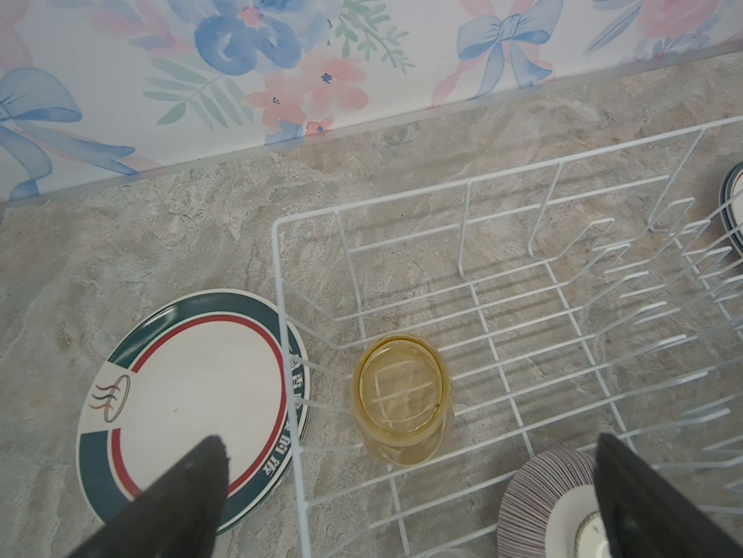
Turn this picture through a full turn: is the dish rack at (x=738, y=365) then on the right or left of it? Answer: right
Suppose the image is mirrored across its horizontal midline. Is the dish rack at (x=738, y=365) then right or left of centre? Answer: right
